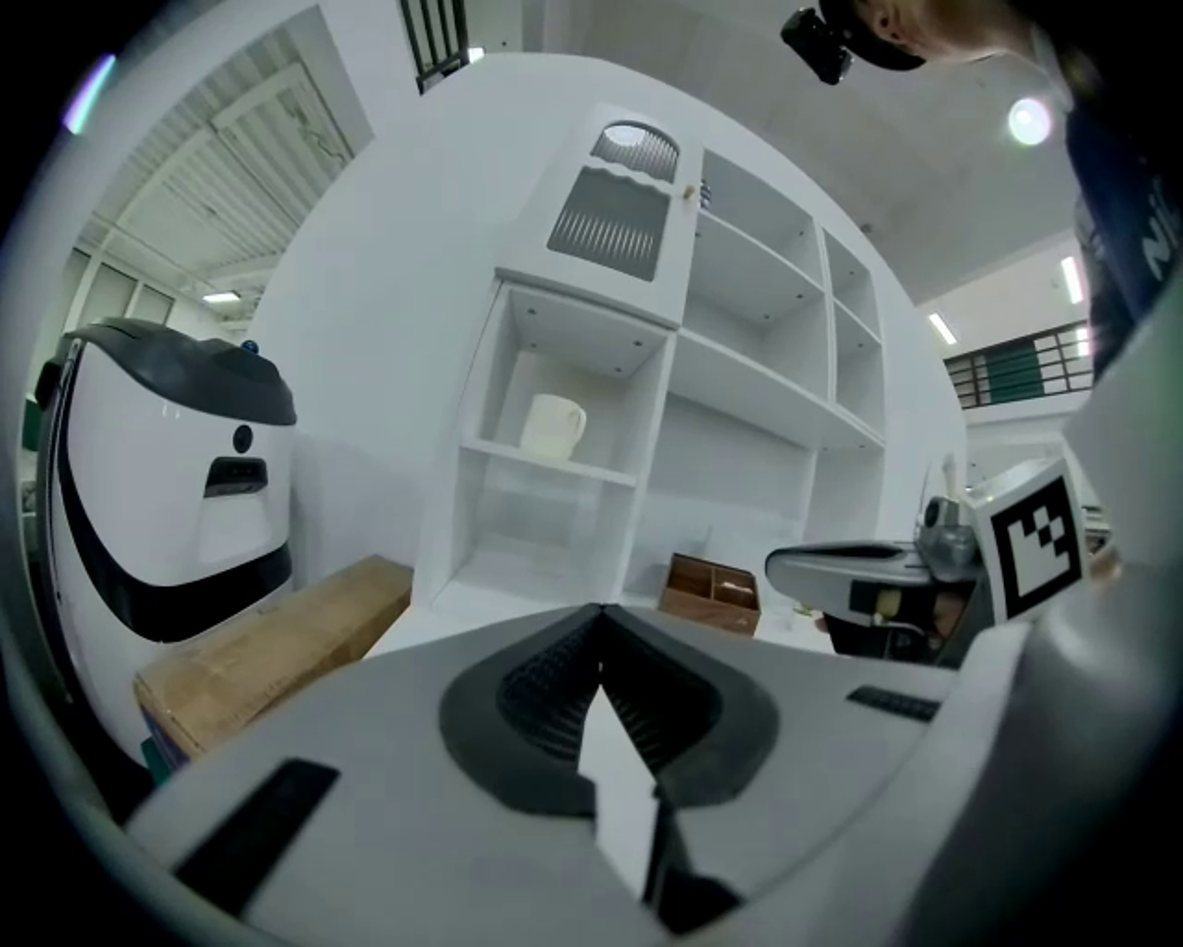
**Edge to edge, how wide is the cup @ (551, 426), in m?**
0.084 meters

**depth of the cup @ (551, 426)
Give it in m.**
0.409 meters

